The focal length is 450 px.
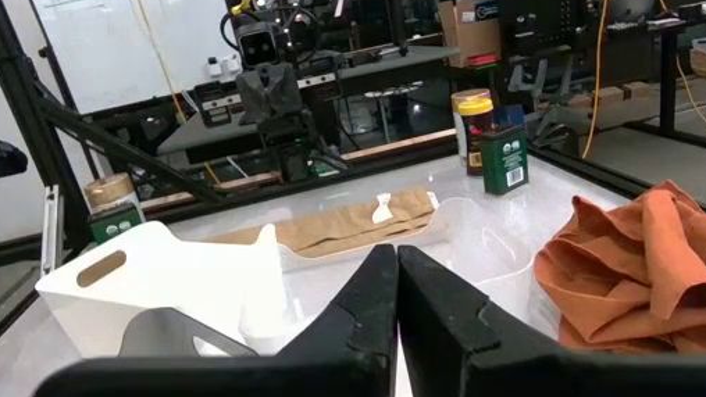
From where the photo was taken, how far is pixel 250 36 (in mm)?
571

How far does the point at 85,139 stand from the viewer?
704mm

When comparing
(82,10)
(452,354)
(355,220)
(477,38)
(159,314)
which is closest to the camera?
(452,354)

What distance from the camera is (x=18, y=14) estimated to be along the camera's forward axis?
120.07 inches

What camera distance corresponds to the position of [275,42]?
1.992 ft

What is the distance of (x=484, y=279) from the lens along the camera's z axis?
1.380 ft

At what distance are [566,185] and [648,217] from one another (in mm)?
262

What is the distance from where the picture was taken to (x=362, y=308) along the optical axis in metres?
0.072

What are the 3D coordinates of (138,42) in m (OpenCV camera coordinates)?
(-1.522, -1.109, 3.174)

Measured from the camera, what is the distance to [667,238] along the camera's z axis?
30.1 cm

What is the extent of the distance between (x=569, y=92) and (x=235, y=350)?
3.635 meters

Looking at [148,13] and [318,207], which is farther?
[148,13]

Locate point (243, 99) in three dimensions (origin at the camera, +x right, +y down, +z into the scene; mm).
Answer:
(-133, -122, 552)

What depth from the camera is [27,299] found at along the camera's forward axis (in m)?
0.584

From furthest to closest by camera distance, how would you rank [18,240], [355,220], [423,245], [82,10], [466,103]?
[82,10], [18,240], [466,103], [355,220], [423,245]

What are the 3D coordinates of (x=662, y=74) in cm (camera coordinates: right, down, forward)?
(208.3, -83.8, 299.0)

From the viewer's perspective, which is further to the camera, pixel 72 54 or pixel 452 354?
pixel 72 54

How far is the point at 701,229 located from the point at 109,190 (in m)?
0.643

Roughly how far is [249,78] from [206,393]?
54.2 centimetres

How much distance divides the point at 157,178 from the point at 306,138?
267 mm

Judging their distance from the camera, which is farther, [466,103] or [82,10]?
[82,10]

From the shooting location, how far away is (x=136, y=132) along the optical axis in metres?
3.333

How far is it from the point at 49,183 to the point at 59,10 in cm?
304.5
